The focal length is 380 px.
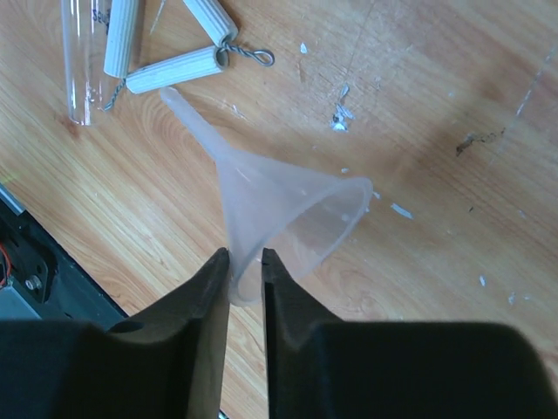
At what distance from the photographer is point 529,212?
0.404 feet

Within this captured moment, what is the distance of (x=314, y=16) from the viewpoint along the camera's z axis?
13.0 cm

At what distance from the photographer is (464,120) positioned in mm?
121

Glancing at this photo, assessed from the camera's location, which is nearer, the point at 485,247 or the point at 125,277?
the point at 485,247

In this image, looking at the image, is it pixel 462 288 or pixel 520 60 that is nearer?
pixel 520 60

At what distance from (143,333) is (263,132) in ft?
0.366

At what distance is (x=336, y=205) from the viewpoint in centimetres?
15.4

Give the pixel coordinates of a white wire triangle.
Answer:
[176, 70]

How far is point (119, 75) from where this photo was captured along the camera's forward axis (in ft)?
0.553

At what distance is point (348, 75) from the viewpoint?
0.436 ft

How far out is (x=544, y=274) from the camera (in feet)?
0.423

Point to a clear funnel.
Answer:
(287, 209)

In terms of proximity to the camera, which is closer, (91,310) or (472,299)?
(472,299)

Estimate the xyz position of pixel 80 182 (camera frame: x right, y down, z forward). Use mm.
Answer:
(-132, -18, 242)

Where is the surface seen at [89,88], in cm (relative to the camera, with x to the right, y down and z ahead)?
(-10.5, -6.7, 20.1)

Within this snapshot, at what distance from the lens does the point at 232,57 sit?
151mm

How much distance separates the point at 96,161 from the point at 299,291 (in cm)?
18.0

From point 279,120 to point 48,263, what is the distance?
0.254m

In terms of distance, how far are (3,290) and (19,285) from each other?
48mm
